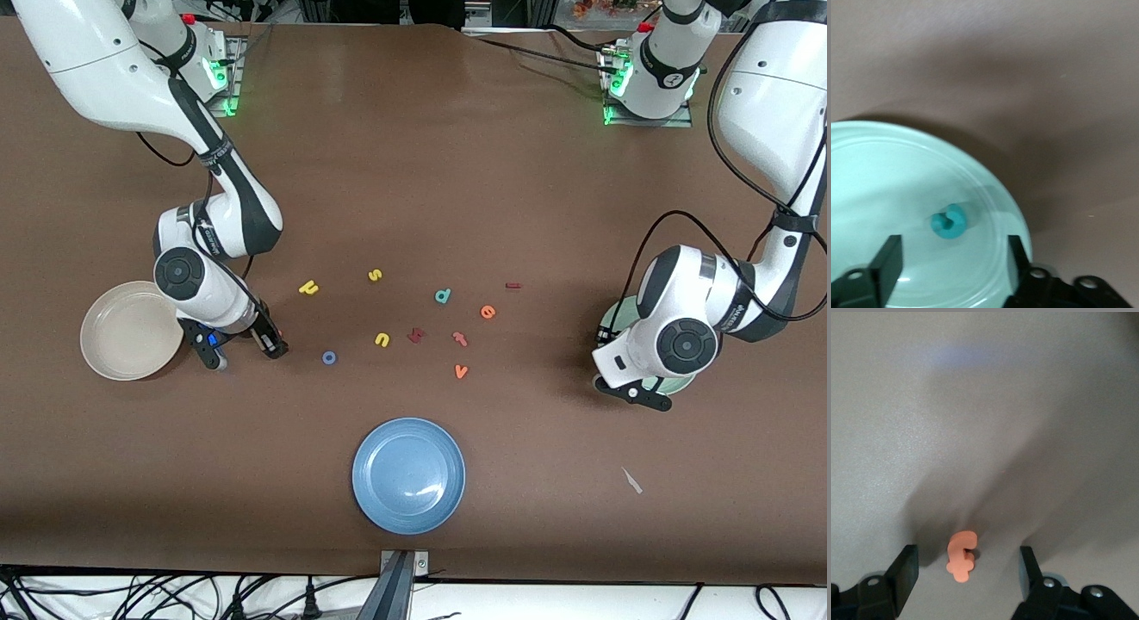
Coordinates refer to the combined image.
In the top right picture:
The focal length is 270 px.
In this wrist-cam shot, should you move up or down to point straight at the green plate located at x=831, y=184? Up.
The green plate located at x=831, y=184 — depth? 17.7 centimeters.
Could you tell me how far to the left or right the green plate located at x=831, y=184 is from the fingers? Left: 8.3 centimeters.
